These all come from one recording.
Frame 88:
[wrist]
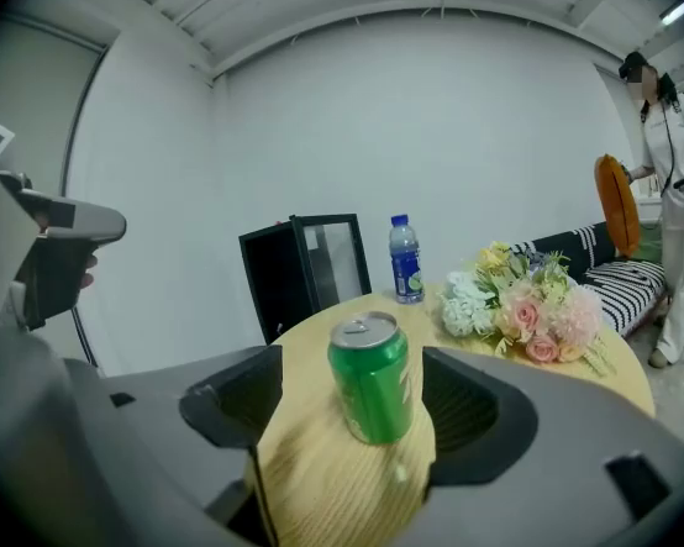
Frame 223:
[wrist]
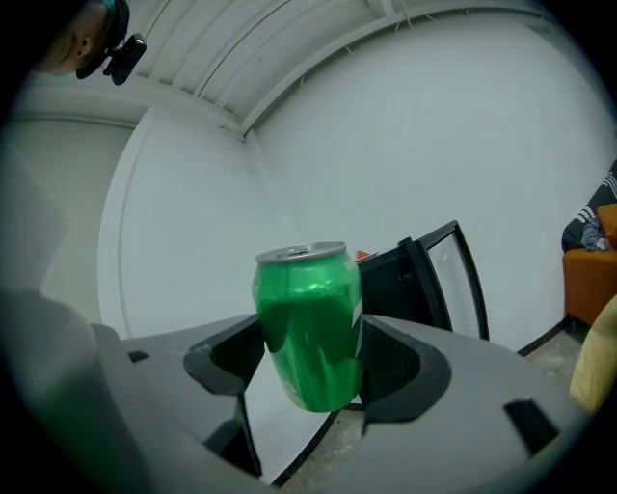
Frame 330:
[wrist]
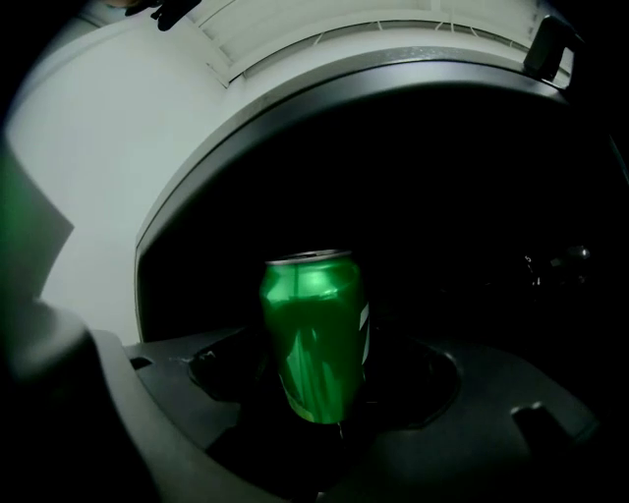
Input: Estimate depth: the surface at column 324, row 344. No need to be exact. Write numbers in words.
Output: Nine centimetres.
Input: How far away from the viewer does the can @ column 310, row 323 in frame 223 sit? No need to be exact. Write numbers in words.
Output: Eight centimetres.
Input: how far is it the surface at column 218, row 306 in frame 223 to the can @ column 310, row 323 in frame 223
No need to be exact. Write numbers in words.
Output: Seventy-one centimetres.
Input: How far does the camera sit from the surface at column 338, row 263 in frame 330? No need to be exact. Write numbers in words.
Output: Ten centimetres.
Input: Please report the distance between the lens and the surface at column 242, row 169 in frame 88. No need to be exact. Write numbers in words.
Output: One hundred twenty-two centimetres.
